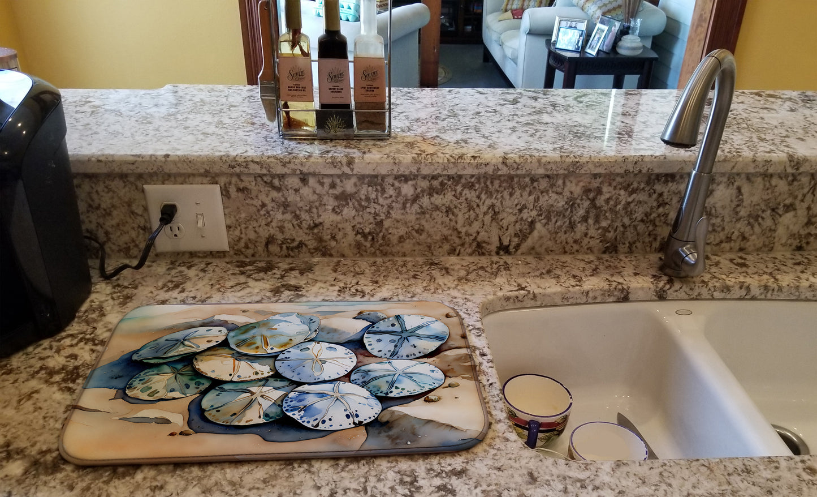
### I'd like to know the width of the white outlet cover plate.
10.8 centimetres

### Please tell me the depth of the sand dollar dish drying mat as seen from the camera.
95.8 centimetres

